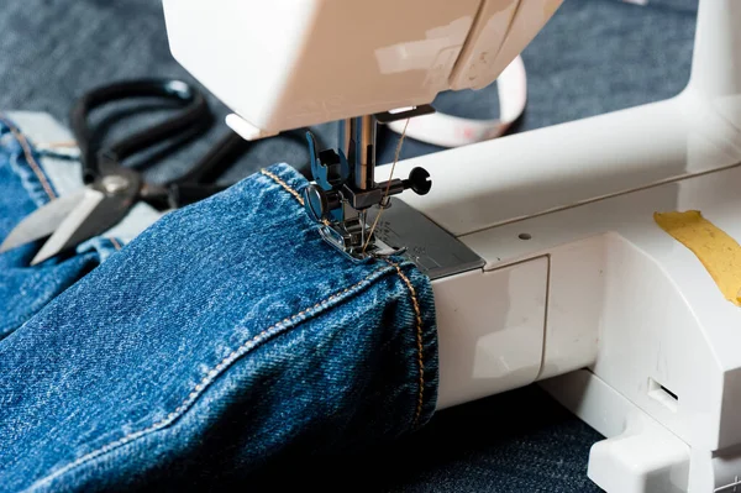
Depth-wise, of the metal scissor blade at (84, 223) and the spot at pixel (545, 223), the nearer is the spot at pixel (545, 223).
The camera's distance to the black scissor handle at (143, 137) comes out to 79 centimeters.
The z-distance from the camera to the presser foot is 54 centimeters.
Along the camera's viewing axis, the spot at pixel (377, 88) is 50 centimeters out.
